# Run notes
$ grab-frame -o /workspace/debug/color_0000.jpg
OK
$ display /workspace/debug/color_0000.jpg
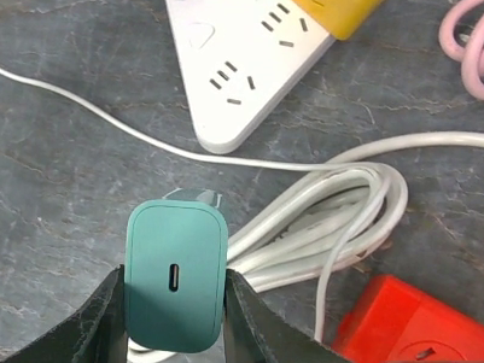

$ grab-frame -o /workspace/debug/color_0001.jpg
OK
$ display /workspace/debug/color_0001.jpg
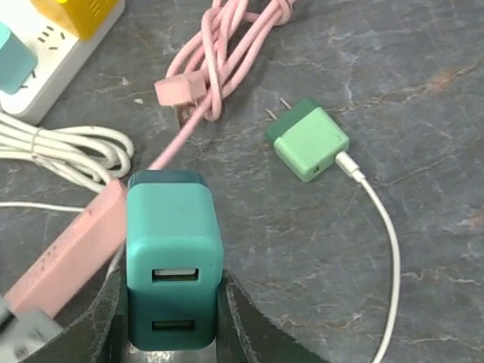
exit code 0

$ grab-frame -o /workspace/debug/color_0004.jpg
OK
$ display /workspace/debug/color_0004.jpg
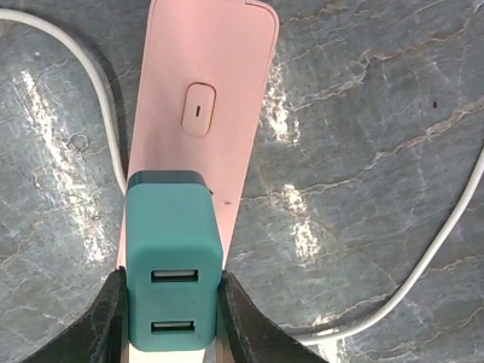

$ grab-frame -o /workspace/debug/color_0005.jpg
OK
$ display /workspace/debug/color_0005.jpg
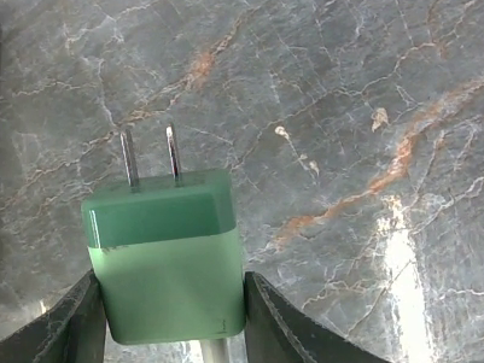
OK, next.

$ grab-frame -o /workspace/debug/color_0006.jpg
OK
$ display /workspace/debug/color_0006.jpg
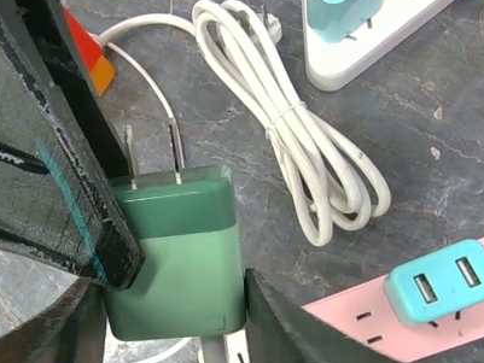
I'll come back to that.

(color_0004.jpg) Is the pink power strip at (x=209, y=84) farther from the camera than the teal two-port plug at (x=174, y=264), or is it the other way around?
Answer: The pink power strip.
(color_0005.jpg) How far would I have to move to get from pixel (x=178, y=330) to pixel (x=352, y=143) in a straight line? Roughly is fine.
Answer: ~15 centimetres.
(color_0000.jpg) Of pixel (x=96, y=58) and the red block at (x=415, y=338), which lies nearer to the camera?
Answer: The red block at (x=415, y=338).
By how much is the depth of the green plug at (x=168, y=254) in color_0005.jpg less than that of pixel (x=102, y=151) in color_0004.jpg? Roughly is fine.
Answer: 8 centimetres.
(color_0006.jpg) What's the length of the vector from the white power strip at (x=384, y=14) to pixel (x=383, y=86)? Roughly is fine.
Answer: ~4 centimetres.
